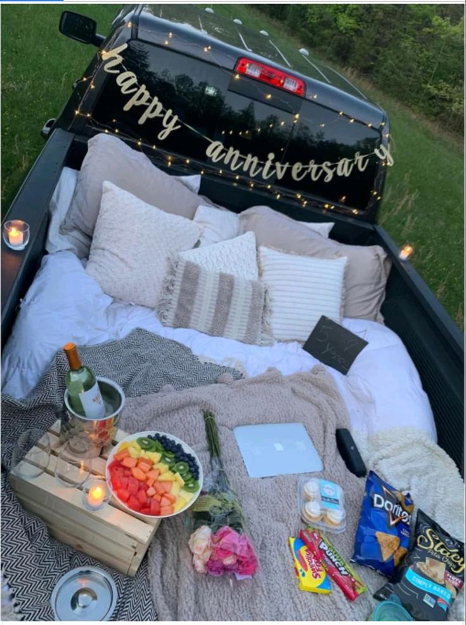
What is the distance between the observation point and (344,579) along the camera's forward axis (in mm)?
1174

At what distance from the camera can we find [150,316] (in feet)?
6.30

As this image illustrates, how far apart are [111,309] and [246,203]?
3.31ft

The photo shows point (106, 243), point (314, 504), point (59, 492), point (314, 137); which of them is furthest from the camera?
point (314, 137)

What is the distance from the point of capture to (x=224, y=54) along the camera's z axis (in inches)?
83.4

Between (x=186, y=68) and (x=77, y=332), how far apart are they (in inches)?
54.2

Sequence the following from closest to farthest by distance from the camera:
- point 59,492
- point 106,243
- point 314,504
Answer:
point 59,492
point 314,504
point 106,243

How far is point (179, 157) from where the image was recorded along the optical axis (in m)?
2.31

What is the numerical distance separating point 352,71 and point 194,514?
245 cm

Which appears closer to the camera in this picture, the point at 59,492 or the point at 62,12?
the point at 59,492

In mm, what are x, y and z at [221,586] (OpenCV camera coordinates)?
(-28, 677, 1090)

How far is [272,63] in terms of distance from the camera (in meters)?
2.21

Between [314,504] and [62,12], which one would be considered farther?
[62,12]

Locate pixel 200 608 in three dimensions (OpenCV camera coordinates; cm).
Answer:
(-8, 71, 105)

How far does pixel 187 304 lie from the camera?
76.3 inches

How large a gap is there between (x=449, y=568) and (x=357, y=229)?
1.75m

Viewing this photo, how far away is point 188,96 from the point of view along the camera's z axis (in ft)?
7.06

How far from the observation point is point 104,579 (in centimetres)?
105

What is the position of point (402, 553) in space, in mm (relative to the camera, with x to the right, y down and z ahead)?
(488, 694, 1271)

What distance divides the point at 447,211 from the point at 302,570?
3.51 m

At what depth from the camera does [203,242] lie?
2166mm

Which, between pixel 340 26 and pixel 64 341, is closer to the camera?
pixel 64 341

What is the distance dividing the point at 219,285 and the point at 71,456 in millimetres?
1059
